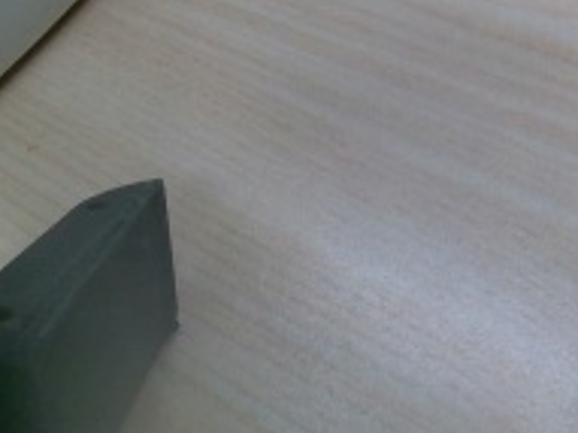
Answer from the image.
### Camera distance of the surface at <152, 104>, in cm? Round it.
13 centimetres

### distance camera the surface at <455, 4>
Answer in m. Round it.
0.13 metres

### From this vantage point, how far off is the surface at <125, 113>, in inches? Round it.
5 inches

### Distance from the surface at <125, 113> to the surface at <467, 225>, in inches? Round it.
3 inches

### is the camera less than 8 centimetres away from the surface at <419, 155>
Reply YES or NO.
NO

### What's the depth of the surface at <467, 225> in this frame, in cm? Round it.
11 centimetres

